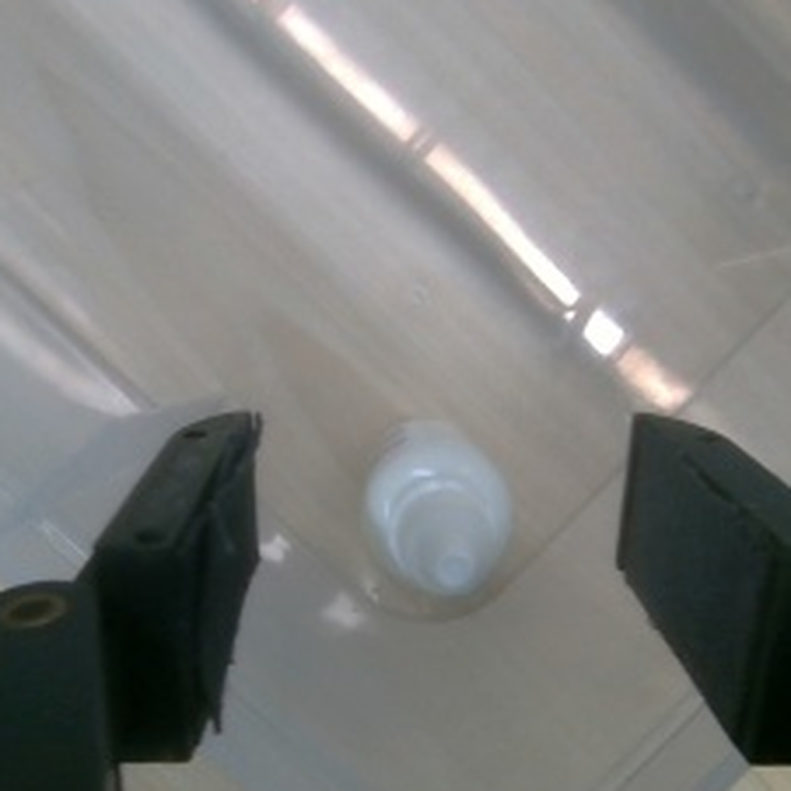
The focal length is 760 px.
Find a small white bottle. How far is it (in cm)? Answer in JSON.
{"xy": [435, 488], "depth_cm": 20.8}
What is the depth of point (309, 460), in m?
0.21
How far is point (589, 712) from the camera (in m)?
0.22
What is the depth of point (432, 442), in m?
0.21
